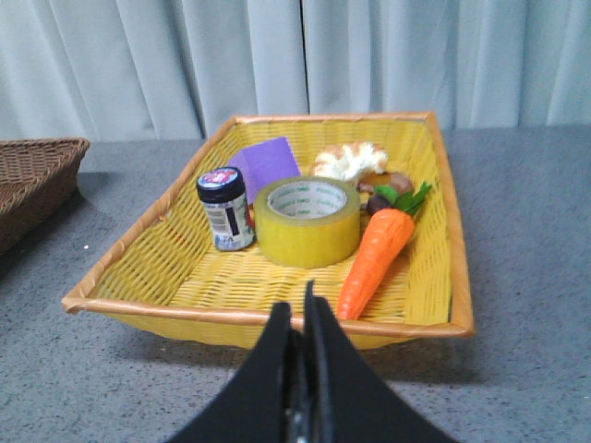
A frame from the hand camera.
| side offset from the fingertips to the yellow basket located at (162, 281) | 125 mm to the left. |
| fingertip plane to the toy carrot | 285 mm. |
| the toy carrot left or right of hand | Right. |
| the yellow basket axial distance ahead of gripper | 274 mm. |
